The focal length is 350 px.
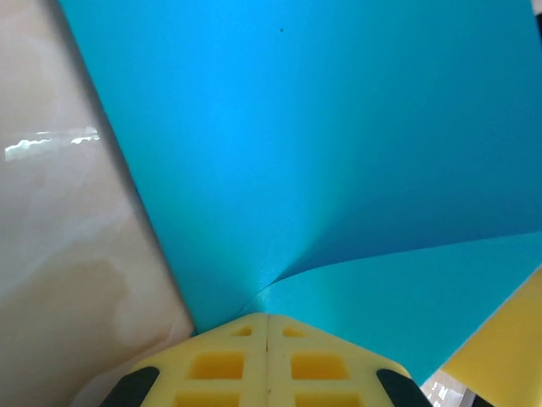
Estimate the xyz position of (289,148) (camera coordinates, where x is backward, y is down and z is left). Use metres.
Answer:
(-0.088, -0.014, -0.005)

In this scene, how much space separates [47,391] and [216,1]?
0.08 m

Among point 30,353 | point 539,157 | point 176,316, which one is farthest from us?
point 539,157

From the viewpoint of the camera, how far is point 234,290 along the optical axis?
86 millimetres

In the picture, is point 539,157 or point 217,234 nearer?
point 217,234

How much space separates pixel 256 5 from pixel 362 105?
0.04m

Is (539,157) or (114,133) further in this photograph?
(539,157)

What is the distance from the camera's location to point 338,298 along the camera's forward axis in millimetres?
98

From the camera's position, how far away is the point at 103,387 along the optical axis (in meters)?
0.07

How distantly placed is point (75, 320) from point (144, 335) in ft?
0.05

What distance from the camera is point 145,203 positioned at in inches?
2.68

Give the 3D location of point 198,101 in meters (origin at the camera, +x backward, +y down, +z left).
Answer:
(-0.070, -0.021, 0.015)

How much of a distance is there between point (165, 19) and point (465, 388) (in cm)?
39.5

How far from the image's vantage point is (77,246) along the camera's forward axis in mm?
60

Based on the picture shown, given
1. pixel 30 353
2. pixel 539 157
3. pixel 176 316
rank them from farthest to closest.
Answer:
pixel 539 157, pixel 176 316, pixel 30 353

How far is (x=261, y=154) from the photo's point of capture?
83 millimetres

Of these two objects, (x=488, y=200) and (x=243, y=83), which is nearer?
(x=243, y=83)

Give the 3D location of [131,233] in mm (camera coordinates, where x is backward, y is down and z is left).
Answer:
(-67, 6, 27)

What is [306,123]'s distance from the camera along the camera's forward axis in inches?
3.49

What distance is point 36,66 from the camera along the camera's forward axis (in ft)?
0.17

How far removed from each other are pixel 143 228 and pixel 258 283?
0.03 m

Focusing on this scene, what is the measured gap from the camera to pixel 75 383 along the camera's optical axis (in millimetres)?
63

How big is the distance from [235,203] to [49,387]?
0.161 feet
